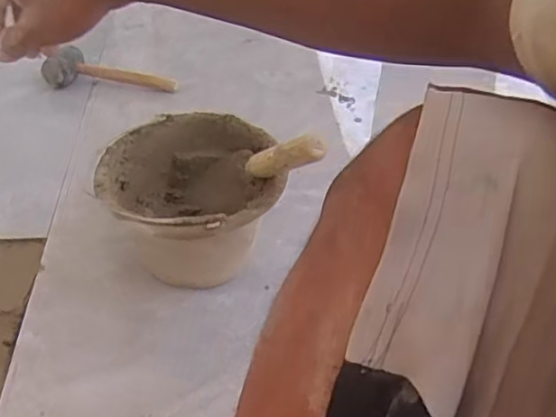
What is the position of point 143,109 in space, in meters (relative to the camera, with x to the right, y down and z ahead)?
(-0.278, -0.206, 1.233)

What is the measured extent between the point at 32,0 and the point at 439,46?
0.279m

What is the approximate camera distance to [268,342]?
40.3 centimetres

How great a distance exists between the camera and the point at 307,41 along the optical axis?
1.391 feet

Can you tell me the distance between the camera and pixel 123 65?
4.628ft

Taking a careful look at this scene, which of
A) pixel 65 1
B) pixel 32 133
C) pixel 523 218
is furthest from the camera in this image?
pixel 32 133

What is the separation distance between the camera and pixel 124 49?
136.2 centimetres

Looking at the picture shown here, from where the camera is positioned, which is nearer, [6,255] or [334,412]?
[334,412]

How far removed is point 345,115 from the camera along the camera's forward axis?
121.2 centimetres

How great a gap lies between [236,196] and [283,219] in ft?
0.444

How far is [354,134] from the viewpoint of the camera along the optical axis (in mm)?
1197

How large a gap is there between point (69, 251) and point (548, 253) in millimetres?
740

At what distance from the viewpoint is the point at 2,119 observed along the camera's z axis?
1219 mm

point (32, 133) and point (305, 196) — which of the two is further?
point (32, 133)

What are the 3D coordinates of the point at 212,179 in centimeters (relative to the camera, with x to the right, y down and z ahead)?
(-9.6, -4.3, 88.2)

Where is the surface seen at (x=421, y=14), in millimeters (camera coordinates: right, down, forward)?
(85, -117, 378)

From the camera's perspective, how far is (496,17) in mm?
368

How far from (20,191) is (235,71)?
1.663ft

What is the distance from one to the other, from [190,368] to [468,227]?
53.2cm

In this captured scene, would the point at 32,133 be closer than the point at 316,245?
No

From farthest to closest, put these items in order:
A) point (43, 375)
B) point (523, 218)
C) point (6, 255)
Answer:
1. point (6, 255)
2. point (43, 375)
3. point (523, 218)

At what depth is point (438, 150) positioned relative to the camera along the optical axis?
31.0cm

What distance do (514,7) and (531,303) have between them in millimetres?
152
